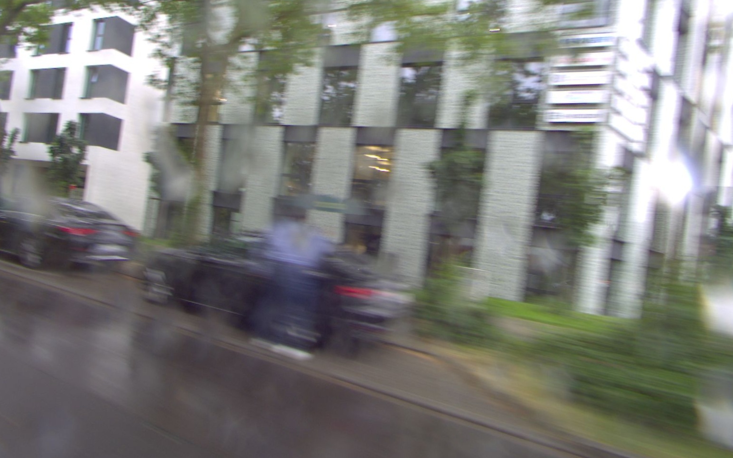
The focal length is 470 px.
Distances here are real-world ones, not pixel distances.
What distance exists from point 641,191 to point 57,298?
68.1 feet

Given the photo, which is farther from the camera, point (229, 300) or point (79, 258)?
point (79, 258)

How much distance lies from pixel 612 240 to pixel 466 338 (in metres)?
13.8

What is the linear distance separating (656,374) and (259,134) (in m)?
21.6

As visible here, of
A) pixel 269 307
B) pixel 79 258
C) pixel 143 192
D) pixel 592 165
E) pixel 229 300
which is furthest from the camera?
pixel 143 192

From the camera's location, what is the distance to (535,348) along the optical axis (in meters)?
6.62

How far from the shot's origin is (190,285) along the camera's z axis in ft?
23.1

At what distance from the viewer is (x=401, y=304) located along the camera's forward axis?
20.9 feet

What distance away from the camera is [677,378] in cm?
470

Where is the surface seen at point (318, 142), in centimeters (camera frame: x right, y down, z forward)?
(-233, -398, 2252)

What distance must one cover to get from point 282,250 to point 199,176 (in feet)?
21.5

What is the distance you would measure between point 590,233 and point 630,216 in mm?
3897

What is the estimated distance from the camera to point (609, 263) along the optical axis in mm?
18961

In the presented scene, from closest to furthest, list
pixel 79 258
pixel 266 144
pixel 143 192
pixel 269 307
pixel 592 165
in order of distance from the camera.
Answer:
pixel 269 307 < pixel 79 258 < pixel 592 165 < pixel 266 144 < pixel 143 192

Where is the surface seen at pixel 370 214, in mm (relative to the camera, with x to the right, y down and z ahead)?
(153, -613, 20996)

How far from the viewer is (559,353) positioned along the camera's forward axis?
252 inches

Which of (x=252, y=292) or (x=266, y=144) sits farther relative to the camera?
(x=266, y=144)

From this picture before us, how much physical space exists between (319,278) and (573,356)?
313cm

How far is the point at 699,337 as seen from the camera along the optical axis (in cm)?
559

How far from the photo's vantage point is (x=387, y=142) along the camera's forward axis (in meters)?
20.9

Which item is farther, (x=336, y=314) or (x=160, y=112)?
(x=160, y=112)

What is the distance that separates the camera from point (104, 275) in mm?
9756

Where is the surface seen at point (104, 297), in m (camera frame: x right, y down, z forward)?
(-4.23, 1.07, 7.46)
